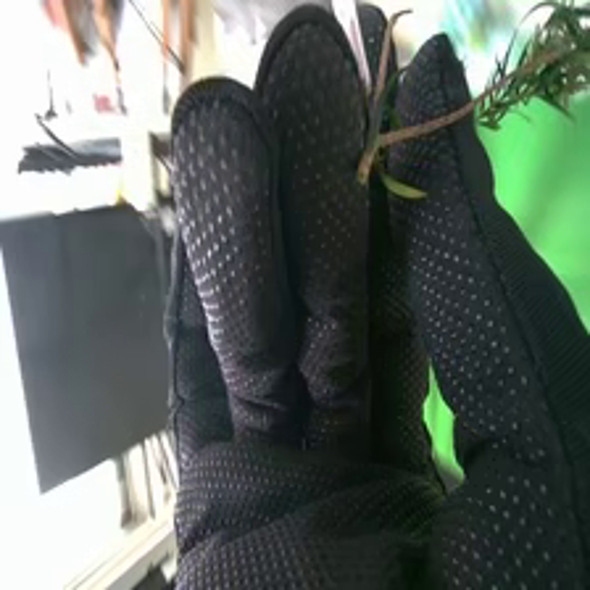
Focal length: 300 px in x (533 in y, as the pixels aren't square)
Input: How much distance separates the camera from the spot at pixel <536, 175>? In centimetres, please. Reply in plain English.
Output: The distance between the lens and the spot at pixel <536, 175> is 110.9 centimetres.
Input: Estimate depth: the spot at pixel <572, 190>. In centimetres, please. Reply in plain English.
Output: The z-distance from the camera to the spot at pixel <572, 190> is 104.7 centimetres.
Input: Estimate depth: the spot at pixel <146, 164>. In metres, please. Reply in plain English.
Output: Measured from the camera, the spot at pixel <146, 164> is 0.611 metres away.
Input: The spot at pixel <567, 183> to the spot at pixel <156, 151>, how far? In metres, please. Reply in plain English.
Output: Measured point to point, the spot at pixel <567, 183> and the spot at pixel <156, 151> are 1.332 metres apart.
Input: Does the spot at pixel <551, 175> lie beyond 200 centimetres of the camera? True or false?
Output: false
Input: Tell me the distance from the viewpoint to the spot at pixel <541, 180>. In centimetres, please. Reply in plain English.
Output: The distance from the camera to the spot at pixel <541, 180> is 110.1 centimetres.
